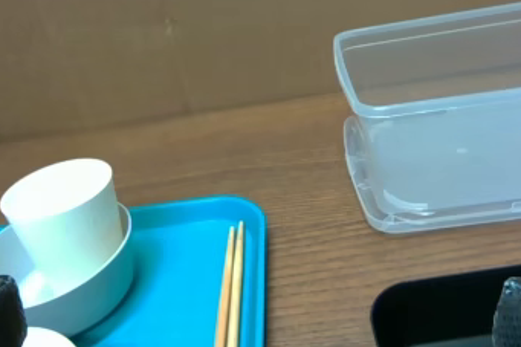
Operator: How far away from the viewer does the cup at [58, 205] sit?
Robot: 34.3 centimetres
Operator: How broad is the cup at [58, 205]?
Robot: 6.6 centimetres
